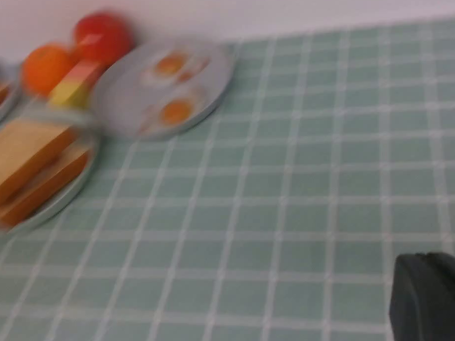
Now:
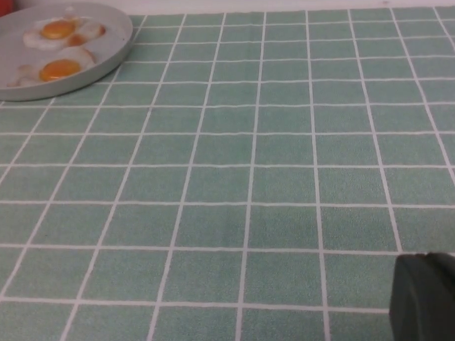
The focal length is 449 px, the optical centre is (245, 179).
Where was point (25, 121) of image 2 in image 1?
[156, 158]
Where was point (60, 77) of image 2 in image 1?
[177, 118]
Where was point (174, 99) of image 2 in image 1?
[267, 134]
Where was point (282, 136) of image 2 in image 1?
[357, 169]
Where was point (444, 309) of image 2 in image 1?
on the gripper
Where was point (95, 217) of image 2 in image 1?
[217, 244]
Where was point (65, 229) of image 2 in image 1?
[198, 254]
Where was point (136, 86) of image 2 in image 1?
[235, 121]
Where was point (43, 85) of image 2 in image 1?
[166, 129]
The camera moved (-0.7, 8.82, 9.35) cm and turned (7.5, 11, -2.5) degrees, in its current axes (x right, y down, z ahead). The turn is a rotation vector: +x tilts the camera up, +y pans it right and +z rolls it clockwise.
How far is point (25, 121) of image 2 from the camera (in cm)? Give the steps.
Match in image 1: (156, 158)
Lens distortion: small
Without the rotation = (156, 158) rotated by (-7.5, -11, 2.5) degrees = (61, 211)
Parallax in y = 211 - 121 = 90 px
Pixels from centre = 211 - 179 = 32 px
Depth = (focal length * move down - pixels from centre * move ahead) / parallax = (449 * 8.82 - 32 * 9.35) / 90 = (3960.18 - 299.2) / 90 = 3660.98 / 90 = 40.7 cm
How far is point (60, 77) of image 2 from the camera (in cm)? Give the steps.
Match in image 1: (177, 118)
Lens distortion: small
Without the rotation = (177, 118) rotated by (-7.5, -11, 2.5) degrees = (88, 171)
Parallax in y = 171 - 77 = 94 px
Pixels from centre = 171 - 179 = -8 px
Depth = (focal length * move down - pixels from centre * move ahead) / parallax = (449 * 8.82 - (-8) * 9.35) / 94 = (3960.18 - (-74.8)) / 94 = 4034.98 / 94 = 42.9 cm
